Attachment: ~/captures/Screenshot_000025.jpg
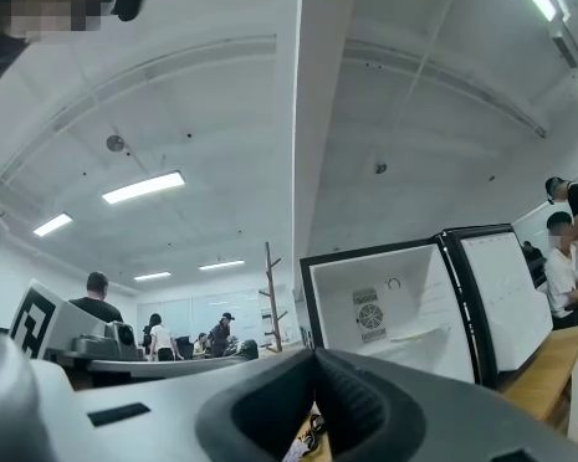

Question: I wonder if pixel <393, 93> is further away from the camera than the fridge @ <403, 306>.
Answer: Yes.

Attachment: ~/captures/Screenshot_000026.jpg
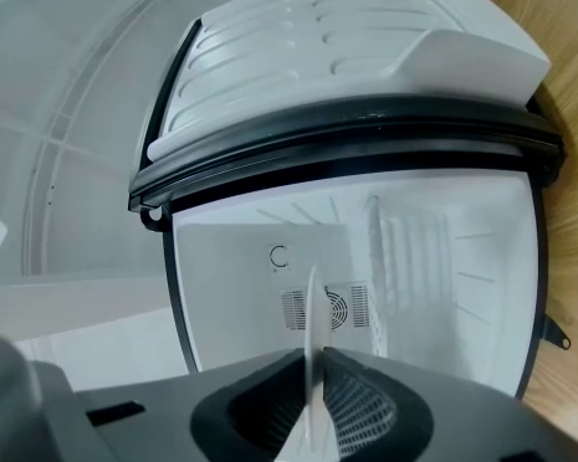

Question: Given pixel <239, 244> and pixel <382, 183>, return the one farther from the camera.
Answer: Pixel <239, 244>.

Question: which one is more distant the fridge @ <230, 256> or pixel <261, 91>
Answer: The fridge @ <230, 256>.

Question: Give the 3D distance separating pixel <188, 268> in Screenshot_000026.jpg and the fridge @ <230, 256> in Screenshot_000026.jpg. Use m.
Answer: 0.08 m.

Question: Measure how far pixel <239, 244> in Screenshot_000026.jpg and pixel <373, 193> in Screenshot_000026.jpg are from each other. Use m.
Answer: 0.23 m.

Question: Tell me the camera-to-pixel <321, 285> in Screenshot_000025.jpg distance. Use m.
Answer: 0.52 m.

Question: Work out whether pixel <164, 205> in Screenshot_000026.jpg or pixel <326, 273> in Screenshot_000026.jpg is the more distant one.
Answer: Pixel <326, 273> in Screenshot_000026.jpg.

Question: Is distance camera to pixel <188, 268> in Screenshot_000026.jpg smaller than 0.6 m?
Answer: Yes.

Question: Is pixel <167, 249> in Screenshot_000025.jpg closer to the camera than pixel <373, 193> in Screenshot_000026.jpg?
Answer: No.

